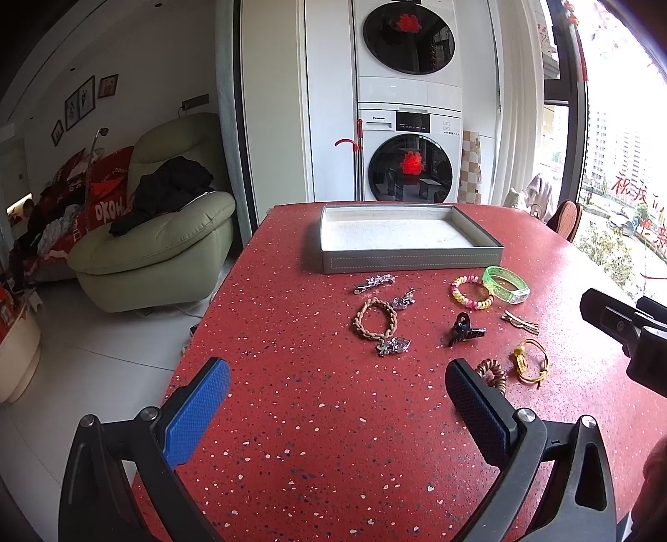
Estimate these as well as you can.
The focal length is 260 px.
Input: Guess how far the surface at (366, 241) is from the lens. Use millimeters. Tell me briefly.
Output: The surface at (366, 241) appears at a camera distance of 441 millimeters.
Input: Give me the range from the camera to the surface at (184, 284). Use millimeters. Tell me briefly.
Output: The distance between the lens and the surface at (184, 284) is 974 millimeters.
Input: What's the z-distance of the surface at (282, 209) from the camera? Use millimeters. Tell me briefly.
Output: Measured from the camera, the surface at (282, 209) is 627 millimeters away.
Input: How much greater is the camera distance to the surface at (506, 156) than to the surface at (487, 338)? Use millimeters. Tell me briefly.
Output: The range offset of the surface at (506, 156) beyond the surface at (487, 338) is 804 millimeters.
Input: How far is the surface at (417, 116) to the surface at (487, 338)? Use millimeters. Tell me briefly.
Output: The distance of the surface at (417, 116) from the surface at (487, 338) is about 1325 millimeters.
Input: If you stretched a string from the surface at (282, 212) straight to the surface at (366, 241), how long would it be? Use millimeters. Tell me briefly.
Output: The straight-line distance between the surface at (282, 212) and the surface at (366, 241) is 275 millimeters.
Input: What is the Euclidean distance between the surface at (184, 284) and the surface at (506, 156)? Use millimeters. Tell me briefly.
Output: The Euclidean distance from the surface at (184, 284) to the surface at (506, 156) measures 1736 millimeters.
